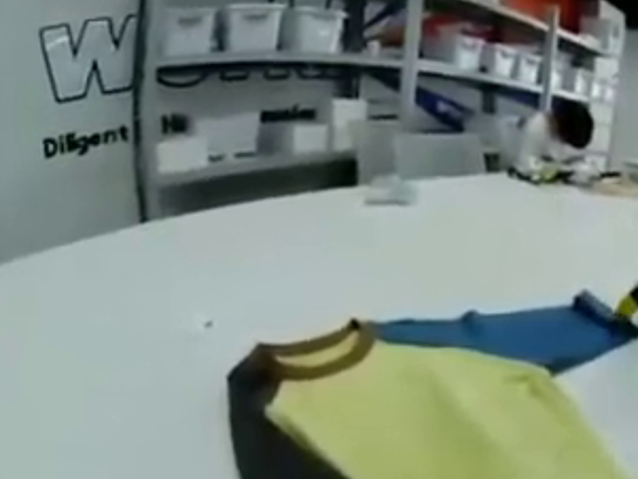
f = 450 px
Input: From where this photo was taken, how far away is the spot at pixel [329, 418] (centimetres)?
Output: Maybe 35.5 cm.
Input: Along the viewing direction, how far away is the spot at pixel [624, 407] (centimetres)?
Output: It's roughly 32.2 cm from the lens.
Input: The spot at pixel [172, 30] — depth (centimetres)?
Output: It's roughly 192.7 cm from the lens.
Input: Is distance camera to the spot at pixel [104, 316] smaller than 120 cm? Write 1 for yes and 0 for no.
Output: 1
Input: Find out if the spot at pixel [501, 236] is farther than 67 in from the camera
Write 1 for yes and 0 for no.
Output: 0
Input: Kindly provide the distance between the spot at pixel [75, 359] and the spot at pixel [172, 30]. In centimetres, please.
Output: That's roughly 189.3 cm.
